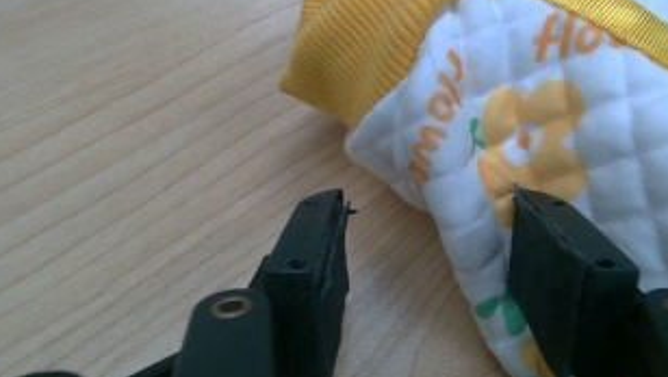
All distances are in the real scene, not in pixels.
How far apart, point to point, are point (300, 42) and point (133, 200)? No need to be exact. 70 mm
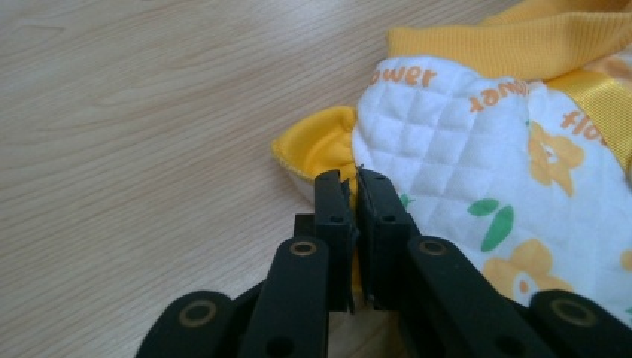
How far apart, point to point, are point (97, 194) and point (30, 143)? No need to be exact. 38 mm
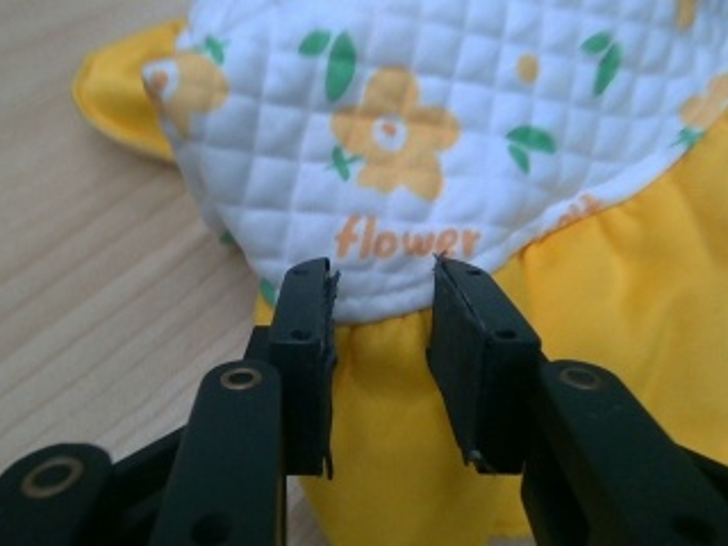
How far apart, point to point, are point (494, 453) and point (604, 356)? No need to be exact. 40 mm
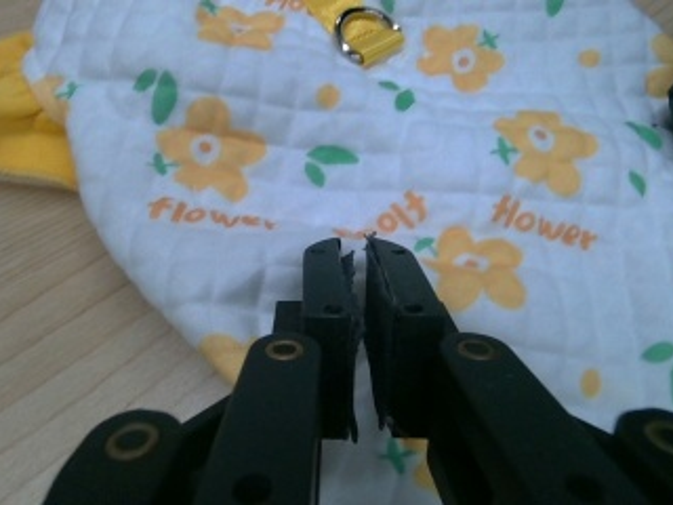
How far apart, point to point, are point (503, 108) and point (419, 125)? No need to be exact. 32 mm
